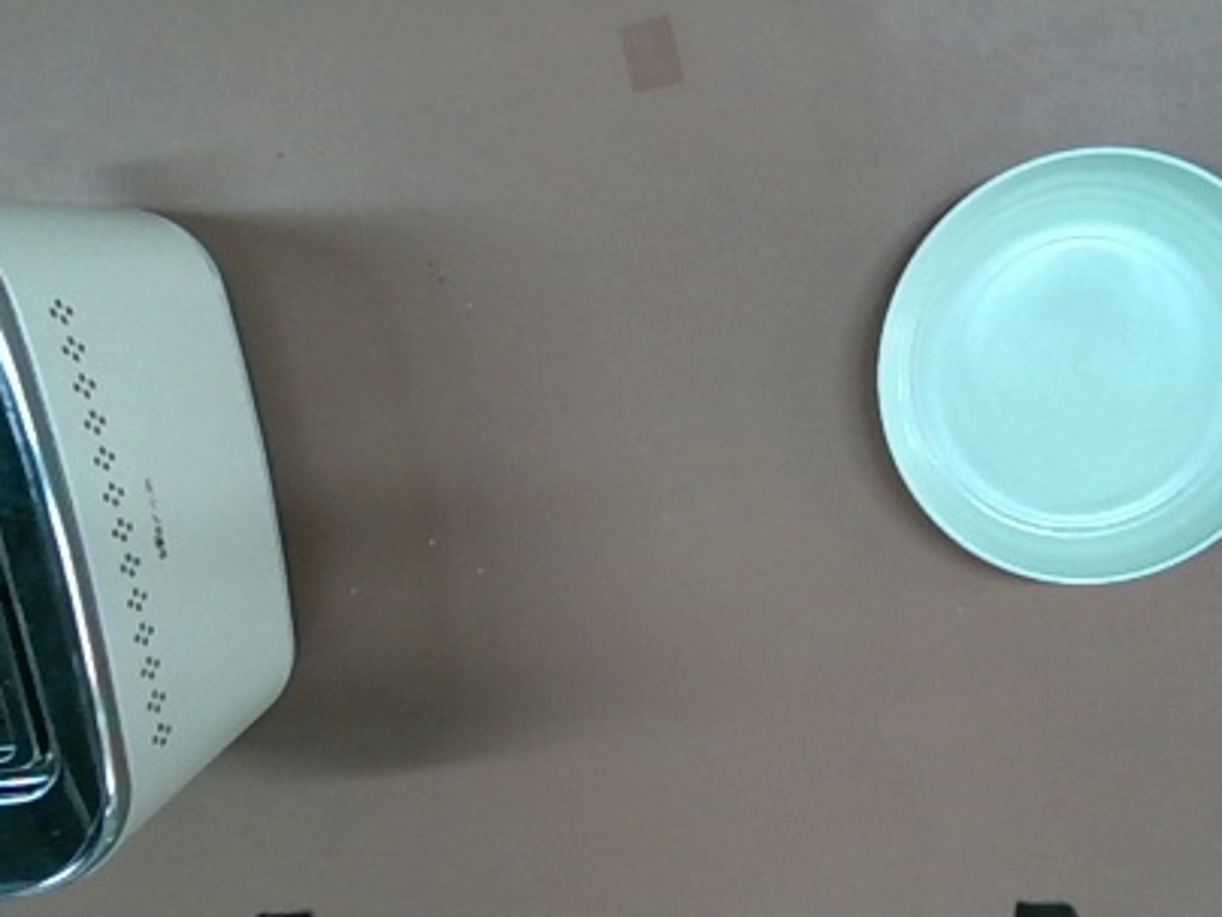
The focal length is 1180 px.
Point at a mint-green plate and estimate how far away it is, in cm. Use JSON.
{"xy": [1096, 343], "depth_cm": 54.7}
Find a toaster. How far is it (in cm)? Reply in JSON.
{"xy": [28, 576], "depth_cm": 39.1}
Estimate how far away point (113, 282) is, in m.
0.441
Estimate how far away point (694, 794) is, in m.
0.600
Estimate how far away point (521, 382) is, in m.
0.558
